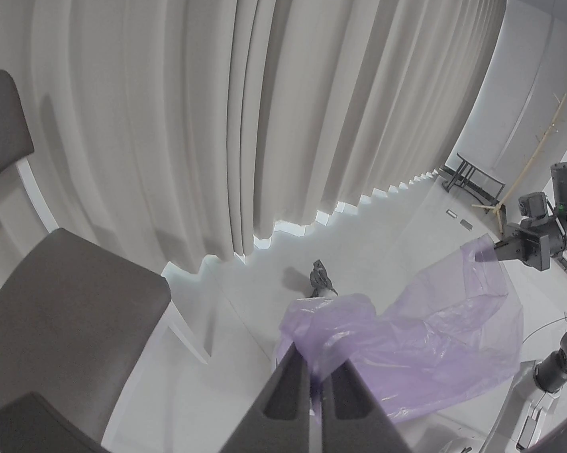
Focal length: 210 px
The depth of the spot at pixel x=148, y=330 is 239mm.
The depth of the spot at pixel x=317, y=103 is 693mm.
The depth of the spot at pixel x=400, y=248 is 1069mm.
The depth of the spot at pixel x=229, y=255 is 829mm.
The depth of the spot at pixel x=222, y=340 is 628mm.
The depth of the spot at pixel x=306, y=65 is 558mm.
